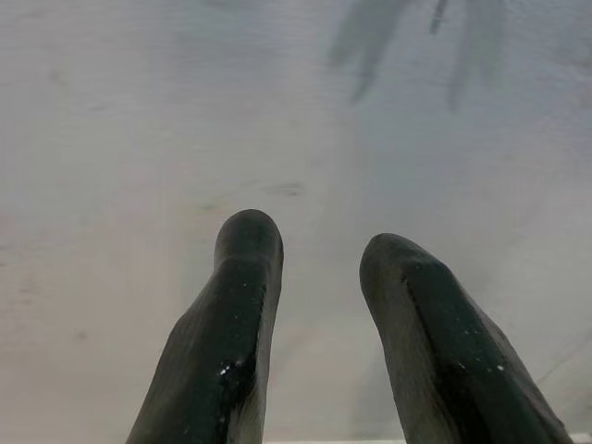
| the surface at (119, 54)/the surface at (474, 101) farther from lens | the surface at (474, 101) |
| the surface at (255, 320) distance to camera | 6.1 centimetres |
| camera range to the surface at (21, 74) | 25.0 centimetres |
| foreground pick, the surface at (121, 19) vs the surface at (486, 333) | the surface at (486, 333) |
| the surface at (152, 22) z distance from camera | 23.6 centimetres |
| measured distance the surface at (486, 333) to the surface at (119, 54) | 27.2 centimetres |
